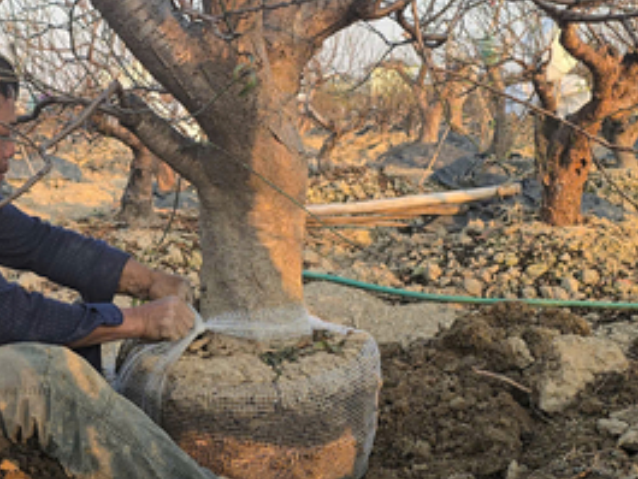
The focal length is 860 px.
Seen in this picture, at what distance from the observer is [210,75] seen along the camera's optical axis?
2486 millimetres

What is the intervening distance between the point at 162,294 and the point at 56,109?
717 millimetres

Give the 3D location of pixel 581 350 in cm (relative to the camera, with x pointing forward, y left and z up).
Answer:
(335, -94, -41)

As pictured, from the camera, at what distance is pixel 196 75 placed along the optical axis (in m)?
2.47

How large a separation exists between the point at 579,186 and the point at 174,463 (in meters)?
4.79

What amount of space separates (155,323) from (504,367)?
1.58 meters

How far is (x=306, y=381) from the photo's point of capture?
94.4 inches

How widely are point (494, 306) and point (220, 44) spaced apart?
2538 millimetres

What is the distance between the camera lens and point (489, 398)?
3145mm

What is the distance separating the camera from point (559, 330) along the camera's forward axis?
4135 millimetres

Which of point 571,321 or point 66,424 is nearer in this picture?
point 66,424

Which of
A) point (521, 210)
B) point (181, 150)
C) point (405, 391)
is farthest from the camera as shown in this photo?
point (521, 210)

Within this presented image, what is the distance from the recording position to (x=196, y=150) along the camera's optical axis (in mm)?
2593

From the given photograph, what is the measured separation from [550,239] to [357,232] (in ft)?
6.26

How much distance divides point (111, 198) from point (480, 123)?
1039cm

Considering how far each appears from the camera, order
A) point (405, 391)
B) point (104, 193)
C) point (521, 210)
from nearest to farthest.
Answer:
point (405, 391) → point (521, 210) → point (104, 193)

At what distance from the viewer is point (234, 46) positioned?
248 centimetres

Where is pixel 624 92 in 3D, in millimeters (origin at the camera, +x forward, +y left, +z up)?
(6018, -1967, 969)

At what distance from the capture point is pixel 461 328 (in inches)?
149

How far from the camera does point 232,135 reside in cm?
256

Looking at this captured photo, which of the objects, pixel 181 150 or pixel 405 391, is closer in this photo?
pixel 181 150

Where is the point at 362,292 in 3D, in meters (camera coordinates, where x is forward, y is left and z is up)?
(5.35, -0.24, -0.32)
